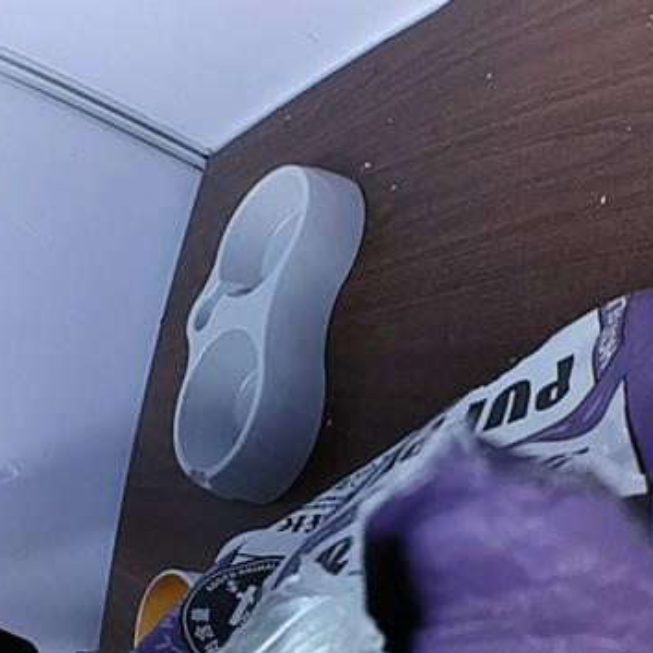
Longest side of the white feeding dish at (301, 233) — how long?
27.5 centimeters
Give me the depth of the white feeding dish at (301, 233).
47.9 centimeters
